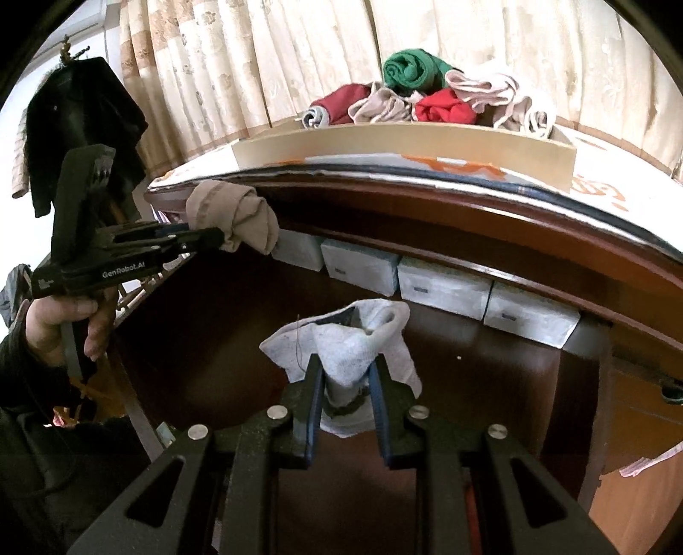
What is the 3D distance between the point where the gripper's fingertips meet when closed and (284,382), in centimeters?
12.7

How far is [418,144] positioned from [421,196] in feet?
0.115

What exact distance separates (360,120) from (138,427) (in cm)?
35.1

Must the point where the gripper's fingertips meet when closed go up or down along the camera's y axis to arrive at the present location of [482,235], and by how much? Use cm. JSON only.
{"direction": "up", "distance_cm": 6.9}

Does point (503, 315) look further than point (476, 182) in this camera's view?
Yes

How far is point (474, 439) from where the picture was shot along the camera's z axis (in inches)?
2.55

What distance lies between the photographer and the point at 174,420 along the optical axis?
20.6cm

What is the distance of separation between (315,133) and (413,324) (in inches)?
7.69

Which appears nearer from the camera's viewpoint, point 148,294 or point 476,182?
point 476,182

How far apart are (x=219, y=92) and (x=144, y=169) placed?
0.516 m

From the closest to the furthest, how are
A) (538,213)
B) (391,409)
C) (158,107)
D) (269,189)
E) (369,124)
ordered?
(391,409), (538,213), (369,124), (269,189), (158,107)

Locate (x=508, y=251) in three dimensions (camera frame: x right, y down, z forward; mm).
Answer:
(92, -24, 126)

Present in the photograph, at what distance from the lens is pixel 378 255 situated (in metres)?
0.261

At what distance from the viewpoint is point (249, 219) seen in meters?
0.201

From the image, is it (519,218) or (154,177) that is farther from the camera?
(154,177)

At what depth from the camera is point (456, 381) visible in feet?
0.666

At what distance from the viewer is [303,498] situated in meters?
0.153

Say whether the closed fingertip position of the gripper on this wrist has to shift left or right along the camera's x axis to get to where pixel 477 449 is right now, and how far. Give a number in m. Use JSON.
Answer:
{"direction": "right", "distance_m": 0.038}

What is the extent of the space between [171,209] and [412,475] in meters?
0.548

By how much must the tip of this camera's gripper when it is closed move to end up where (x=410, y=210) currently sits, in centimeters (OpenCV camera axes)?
(3.6, -8.4, 1.4)

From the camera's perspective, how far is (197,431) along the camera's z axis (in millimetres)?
63

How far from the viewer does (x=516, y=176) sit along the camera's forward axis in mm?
105

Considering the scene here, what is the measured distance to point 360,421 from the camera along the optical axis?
11.4cm

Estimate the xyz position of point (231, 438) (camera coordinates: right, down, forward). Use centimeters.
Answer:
(-3.5, 4.5, 6.7)

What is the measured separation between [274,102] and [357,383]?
967 mm

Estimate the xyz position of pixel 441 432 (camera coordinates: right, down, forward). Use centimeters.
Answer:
(2.9, 4.1, 6.7)

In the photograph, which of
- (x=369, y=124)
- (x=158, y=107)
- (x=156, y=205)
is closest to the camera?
(x=369, y=124)
